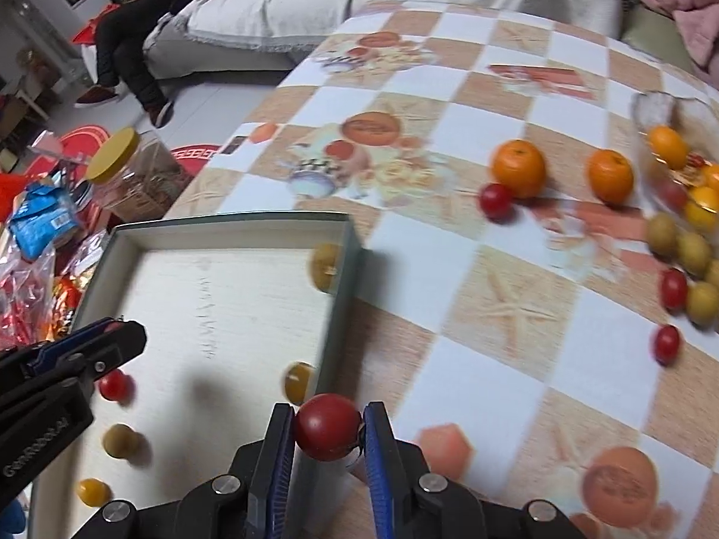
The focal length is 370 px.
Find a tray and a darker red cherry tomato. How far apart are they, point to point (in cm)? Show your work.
Tray: pixel (228, 304), depth ≈ 23.5 cm
Darker red cherry tomato: pixel (327, 420), depth ≈ 10.9 cm
Difference in the image plane ≈ 7.7 cm
Depth difference = 23.5 − 10.9 = 12.6 cm
Distance = √(difference in the image plane² + depth difference²) = √(7.7² + 12.6²) = 14.8 cm
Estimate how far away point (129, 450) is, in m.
0.20
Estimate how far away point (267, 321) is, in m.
0.22
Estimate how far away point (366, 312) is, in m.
0.21
